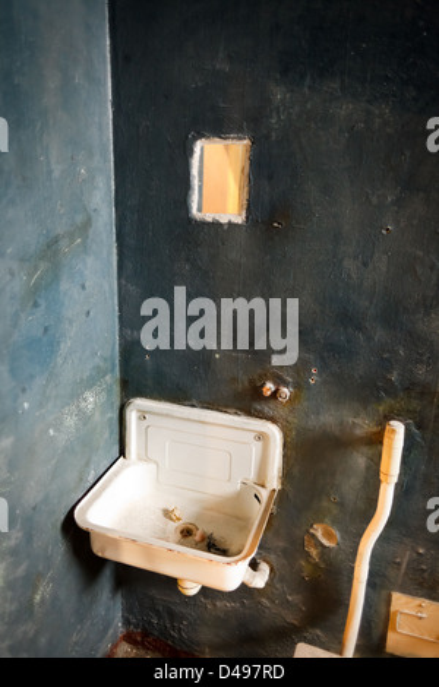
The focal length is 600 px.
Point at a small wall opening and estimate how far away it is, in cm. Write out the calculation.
Location: (220, 180)
Endpoints: (217, 221), (223, 139)
Size in the image = √((223 − 217)² + (221 − 139)²) = 82 px
Physical size ≈ 22.7 cm
Distance = focal length × physical size / size in the image = 600 × 22.7 / 82 = 166.1 cm
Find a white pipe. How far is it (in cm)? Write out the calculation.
Location: (373, 531)
Endpoints: (344, 654), (400, 423)
Size in the image = √((400 − 344)² + (654 − 423)²) = 238 px
Physical size ≈ 63.9 cm
Distance = focal length × physical size / size in the image = 600 × 63.9 / 238 = 161.1 cm
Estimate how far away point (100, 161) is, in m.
1.666
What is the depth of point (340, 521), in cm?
179.9
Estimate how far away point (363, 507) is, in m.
1.760
